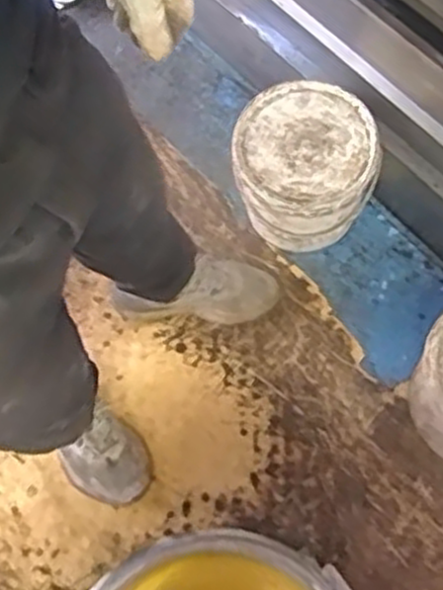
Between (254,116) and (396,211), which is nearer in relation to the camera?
(254,116)

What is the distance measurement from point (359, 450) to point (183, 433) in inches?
11.30

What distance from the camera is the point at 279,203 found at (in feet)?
3.82

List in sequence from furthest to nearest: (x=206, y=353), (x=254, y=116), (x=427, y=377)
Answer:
(x=206, y=353) → (x=254, y=116) → (x=427, y=377)

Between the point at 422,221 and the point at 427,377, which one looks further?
the point at 422,221

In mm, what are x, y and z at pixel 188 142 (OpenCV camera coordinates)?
(-64, -299, 1432)

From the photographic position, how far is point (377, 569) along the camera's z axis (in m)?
1.20

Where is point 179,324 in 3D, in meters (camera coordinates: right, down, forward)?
(-0.069, 0.045, 1.323)

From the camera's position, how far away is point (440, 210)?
4.298ft

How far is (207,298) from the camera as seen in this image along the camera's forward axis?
1.28 metres

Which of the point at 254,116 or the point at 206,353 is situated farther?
the point at 206,353

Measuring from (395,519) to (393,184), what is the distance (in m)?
0.56

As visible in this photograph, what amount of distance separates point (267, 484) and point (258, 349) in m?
0.21

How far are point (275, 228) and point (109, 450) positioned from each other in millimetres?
432

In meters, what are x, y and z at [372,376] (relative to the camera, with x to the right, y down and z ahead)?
(0.260, 0.134, 1.285)

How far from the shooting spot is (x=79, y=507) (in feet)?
4.08

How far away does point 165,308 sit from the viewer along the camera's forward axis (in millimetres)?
1309

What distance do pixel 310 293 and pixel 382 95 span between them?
1.226 feet

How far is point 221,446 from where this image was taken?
1.26 metres

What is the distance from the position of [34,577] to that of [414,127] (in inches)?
35.30

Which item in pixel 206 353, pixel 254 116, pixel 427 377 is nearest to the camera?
pixel 427 377

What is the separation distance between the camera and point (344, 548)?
3.974 feet

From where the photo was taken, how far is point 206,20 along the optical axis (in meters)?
1.46
